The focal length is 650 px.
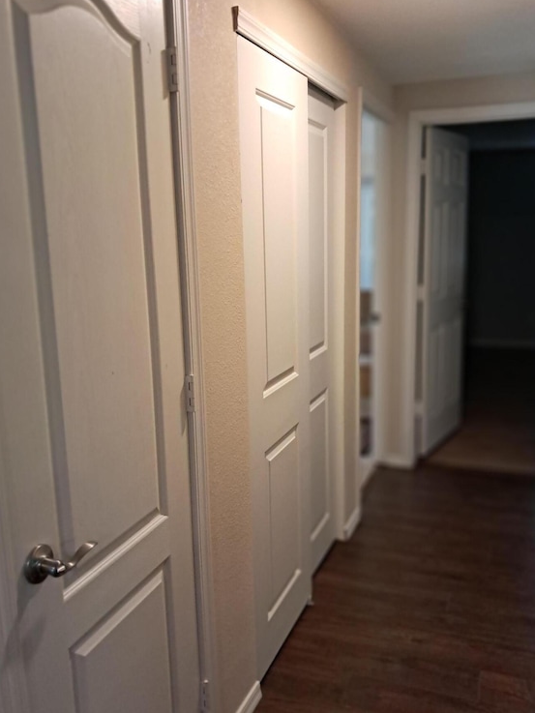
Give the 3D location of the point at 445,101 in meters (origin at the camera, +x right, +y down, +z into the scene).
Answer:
(1.04, -1.49, 3.83)

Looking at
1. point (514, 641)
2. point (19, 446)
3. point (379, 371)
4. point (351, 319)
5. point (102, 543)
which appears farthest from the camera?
point (379, 371)

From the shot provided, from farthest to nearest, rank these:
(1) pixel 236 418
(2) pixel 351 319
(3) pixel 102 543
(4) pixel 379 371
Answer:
(4) pixel 379 371, (2) pixel 351 319, (1) pixel 236 418, (3) pixel 102 543

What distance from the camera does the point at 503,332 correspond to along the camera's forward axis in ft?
26.9

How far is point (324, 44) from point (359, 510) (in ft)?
7.48

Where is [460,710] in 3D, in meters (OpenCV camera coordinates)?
(0.63, 1.16, 2.12)

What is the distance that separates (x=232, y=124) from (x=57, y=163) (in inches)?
29.4

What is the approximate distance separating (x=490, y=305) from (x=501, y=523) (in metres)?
5.17

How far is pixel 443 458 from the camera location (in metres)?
4.42

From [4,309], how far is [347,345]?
7.30 feet

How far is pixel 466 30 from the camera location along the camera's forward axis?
9.28ft

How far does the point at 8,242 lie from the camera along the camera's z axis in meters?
1.07

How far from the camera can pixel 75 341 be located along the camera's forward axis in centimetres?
124

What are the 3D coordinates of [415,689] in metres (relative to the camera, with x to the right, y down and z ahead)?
(0.51, 1.15, 2.22)

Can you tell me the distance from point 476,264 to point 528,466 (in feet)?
14.5

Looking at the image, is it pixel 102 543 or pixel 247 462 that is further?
pixel 247 462

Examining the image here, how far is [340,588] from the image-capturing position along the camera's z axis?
2.87 meters

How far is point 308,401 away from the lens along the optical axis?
2.58 meters

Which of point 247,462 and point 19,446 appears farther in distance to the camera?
point 247,462

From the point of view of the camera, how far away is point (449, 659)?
2383mm

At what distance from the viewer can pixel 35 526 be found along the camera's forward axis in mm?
1150

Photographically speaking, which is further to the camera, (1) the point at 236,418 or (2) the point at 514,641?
(2) the point at 514,641

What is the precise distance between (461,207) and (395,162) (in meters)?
0.95
